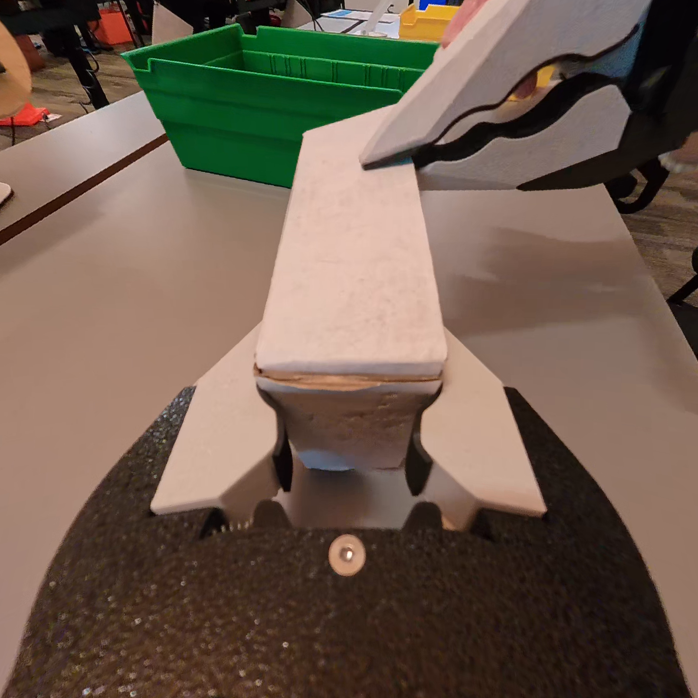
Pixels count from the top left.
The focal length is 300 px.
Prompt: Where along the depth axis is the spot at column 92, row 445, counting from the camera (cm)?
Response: 17.0 centimeters

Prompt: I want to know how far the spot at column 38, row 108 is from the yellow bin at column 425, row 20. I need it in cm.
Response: 359.9 centimeters

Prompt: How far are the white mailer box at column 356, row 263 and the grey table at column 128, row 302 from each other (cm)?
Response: 22.6 centimeters

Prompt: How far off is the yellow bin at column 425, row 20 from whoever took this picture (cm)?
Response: 52.8 centimeters

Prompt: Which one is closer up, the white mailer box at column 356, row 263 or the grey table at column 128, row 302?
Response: the white mailer box

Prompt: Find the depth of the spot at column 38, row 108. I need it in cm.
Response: 247.1 centimeters

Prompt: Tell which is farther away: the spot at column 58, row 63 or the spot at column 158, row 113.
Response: the spot at column 58, row 63

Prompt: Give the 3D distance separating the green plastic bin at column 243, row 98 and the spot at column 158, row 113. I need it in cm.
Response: 11.7 centimeters

